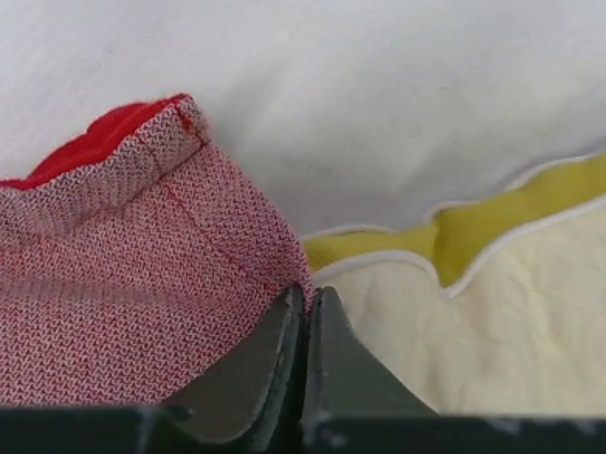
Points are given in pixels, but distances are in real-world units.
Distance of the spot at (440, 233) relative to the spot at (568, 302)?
2.0 inches
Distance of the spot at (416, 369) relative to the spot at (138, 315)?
3.3 inches
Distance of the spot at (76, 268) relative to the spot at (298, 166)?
3.4 inches
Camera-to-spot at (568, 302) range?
8.0 inches
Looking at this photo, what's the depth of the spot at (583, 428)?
1.2 inches
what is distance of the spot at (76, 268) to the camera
6.7 inches
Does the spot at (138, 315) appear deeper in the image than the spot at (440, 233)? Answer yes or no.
no
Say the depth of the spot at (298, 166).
8.8 inches
